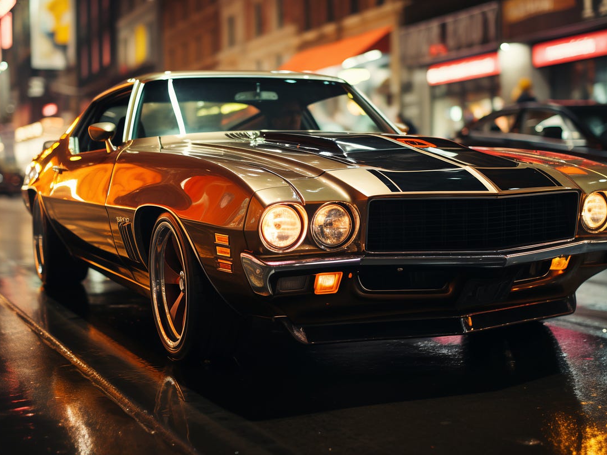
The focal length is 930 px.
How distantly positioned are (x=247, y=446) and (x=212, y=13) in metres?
39.2

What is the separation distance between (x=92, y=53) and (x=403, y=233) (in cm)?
6650

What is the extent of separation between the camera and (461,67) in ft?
74.1

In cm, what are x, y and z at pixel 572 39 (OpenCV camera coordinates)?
(538, -377, 1874)

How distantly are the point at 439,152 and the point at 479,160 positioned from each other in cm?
20

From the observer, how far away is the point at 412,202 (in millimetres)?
3885

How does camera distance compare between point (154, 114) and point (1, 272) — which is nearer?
point (154, 114)

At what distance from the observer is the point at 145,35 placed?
51898 mm

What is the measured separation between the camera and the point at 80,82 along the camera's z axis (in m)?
72.2

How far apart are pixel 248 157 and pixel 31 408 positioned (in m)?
1.45

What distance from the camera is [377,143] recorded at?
473 centimetres

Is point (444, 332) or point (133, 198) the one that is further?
point (133, 198)

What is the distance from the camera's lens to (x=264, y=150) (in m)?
4.45

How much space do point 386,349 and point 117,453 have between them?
6.25ft

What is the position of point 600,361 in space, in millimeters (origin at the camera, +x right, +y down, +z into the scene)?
(1425, 644, 4498)

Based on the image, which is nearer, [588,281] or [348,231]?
[348,231]

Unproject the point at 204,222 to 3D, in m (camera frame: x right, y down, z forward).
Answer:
(-0.42, -0.02, 3.99)

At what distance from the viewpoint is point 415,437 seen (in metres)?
3.32

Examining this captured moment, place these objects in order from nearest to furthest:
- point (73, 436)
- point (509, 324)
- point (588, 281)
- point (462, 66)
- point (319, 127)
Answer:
point (73, 436), point (509, 324), point (319, 127), point (588, 281), point (462, 66)

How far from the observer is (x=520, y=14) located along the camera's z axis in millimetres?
19587

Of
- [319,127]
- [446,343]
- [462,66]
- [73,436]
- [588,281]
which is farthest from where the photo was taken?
[462,66]

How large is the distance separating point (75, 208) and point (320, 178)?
2.48m

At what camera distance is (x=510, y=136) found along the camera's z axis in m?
10.3
